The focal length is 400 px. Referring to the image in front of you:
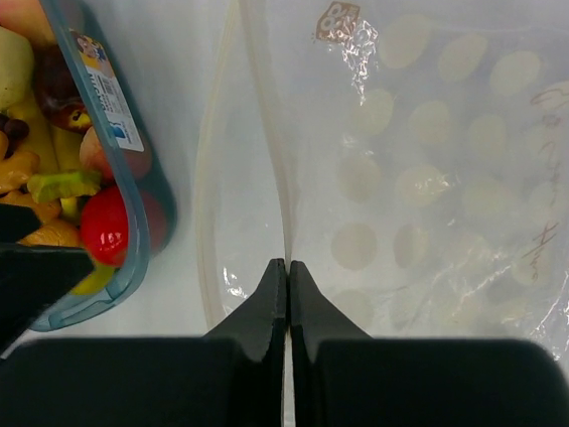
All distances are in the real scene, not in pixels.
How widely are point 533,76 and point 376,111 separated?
11.1 centimetres

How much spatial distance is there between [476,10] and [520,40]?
0.037 meters

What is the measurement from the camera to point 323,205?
34.3 cm

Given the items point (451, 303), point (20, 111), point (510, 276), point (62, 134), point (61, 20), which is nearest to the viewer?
point (510, 276)

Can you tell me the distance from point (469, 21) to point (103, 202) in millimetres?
344

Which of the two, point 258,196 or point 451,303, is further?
point 258,196

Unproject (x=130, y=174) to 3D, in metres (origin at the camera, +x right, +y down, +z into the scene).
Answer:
(-0.130, -0.033, 0.336)

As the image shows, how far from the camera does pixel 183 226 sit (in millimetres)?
417

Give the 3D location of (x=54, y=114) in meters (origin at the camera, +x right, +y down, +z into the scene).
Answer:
(-0.220, -0.095, 0.381)

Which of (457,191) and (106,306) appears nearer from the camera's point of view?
(457,191)

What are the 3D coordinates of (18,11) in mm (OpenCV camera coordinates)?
(-250, -190, 375)

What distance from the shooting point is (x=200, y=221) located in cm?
40.6

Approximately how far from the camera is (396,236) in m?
0.324

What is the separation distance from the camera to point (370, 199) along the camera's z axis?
328 millimetres

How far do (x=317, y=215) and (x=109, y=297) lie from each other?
0.204m

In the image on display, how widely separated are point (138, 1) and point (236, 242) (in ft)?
0.872

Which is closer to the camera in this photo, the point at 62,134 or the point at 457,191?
the point at 457,191

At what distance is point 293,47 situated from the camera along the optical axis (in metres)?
0.339

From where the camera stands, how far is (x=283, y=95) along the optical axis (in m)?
0.349

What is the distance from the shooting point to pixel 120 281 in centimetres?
35.5

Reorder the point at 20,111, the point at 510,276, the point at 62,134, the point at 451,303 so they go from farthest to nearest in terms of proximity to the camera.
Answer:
1. the point at 62,134
2. the point at 20,111
3. the point at 451,303
4. the point at 510,276

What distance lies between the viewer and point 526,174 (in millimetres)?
278

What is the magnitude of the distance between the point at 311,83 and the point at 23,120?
296 millimetres
